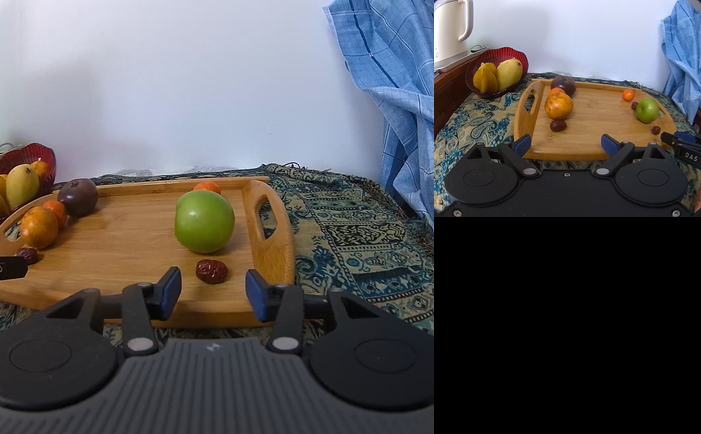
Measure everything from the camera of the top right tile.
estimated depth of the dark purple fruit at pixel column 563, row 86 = 296 millimetres
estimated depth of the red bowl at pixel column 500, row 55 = 387 millimetres
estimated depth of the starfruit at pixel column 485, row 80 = 263 millimetres
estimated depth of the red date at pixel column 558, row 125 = 212 millimetres
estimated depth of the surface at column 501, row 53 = 388 millimetres
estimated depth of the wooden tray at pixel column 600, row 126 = 241 millimetres
